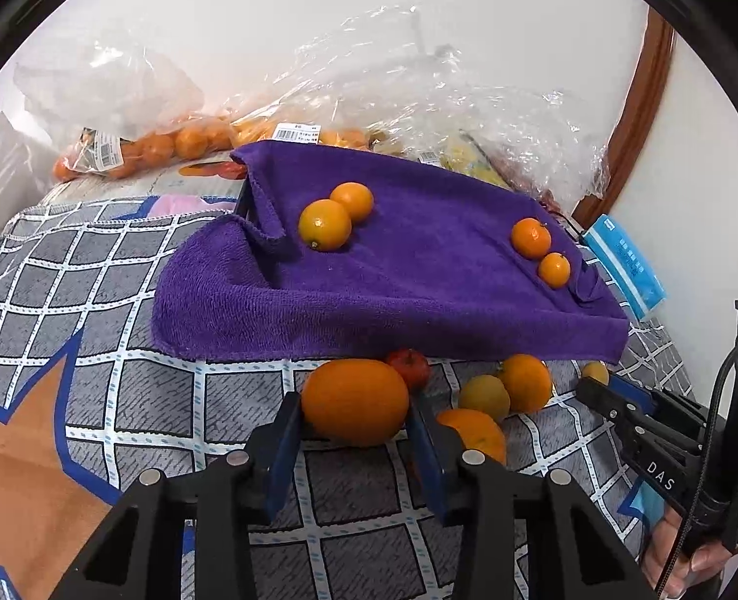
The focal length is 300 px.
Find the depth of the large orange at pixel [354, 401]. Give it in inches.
3.9 inches
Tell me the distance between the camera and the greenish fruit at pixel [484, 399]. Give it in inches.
5.1 inches
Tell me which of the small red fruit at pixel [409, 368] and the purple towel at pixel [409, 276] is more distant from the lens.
the purple towel
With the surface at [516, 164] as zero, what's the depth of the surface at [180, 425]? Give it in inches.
-9.4 inches
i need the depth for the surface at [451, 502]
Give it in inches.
2.4 inches
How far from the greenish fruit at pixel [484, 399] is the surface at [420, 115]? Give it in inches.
13.4 inches
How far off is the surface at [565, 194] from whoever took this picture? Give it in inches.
17.0 inches
